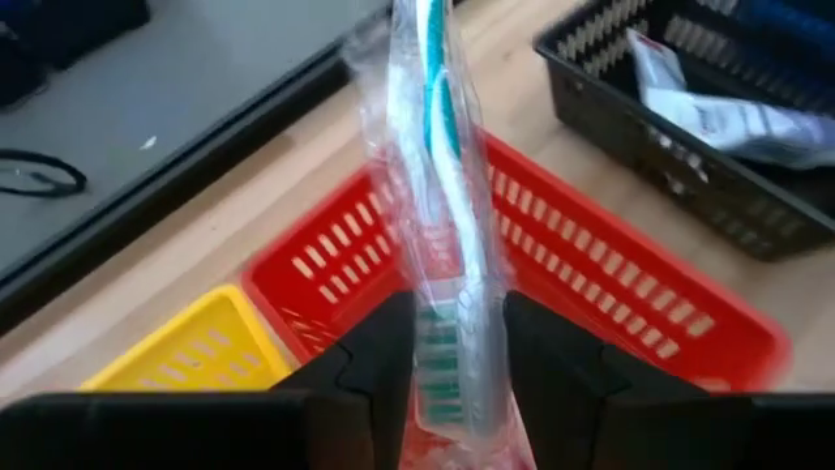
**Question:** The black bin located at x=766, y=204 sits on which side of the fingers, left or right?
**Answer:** Right.

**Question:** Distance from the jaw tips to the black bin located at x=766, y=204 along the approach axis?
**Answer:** 56 mm.

